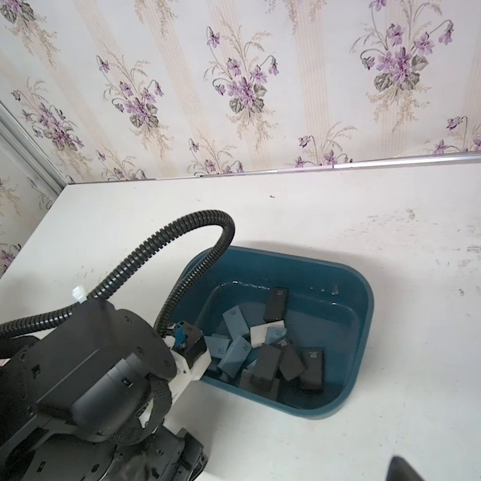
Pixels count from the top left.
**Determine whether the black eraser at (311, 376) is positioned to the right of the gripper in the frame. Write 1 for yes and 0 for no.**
1

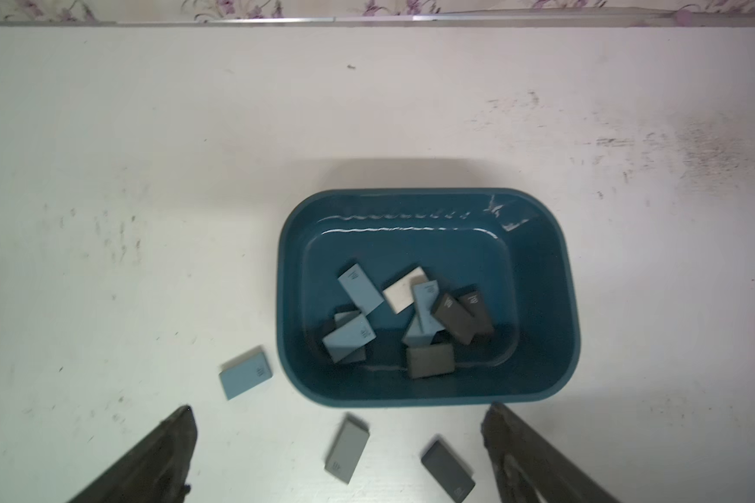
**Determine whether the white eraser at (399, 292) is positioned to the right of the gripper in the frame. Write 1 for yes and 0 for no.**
1

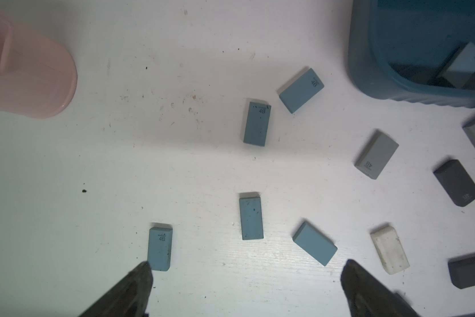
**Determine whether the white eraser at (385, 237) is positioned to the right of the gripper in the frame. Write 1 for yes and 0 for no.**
1

